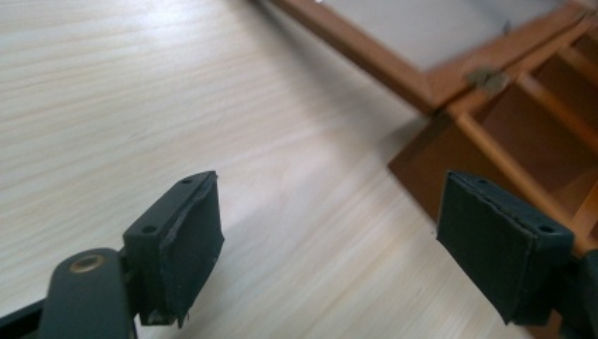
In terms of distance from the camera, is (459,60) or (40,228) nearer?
(40,228)

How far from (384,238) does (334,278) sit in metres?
0.034

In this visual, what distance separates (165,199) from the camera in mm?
77

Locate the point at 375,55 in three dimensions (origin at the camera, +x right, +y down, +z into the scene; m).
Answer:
(0.038, -0.056, 0.150)

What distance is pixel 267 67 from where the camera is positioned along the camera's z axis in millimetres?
185

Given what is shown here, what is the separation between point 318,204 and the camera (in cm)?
15.0

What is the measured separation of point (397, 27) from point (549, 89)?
0.115 metres

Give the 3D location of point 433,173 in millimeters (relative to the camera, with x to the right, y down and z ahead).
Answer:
(66, 2, 150)

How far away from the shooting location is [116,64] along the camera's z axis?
0.517ft

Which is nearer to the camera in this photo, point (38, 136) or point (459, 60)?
point (38, 136)

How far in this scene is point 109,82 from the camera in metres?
0.151

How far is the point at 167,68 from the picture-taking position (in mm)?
165

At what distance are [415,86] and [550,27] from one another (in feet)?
0.478

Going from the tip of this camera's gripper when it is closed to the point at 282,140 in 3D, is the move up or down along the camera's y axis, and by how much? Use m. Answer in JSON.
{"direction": "up", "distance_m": 0.023}

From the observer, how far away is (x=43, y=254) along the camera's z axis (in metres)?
0.110

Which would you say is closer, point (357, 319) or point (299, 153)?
point (357, 319)

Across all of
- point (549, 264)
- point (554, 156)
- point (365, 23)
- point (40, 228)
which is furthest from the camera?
point (365, 23)

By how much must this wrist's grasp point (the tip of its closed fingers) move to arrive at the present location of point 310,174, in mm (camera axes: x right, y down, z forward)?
(-4, -5, 43)

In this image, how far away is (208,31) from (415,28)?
16.7 centimetres

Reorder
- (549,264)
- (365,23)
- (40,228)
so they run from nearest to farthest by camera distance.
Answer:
(549,264), (40,228), (365,23)

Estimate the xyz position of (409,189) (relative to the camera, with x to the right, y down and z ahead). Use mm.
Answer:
(60, 11, 166)

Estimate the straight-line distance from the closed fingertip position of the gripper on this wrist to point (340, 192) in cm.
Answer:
4.5

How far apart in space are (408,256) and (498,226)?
0.083 meters

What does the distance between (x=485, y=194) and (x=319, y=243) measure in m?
0.078

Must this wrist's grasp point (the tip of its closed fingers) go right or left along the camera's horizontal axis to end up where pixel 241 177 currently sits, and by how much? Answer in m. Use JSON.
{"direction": "left", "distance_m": 0.037}

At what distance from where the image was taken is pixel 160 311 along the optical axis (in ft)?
0.221

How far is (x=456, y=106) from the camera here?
0.133 meters
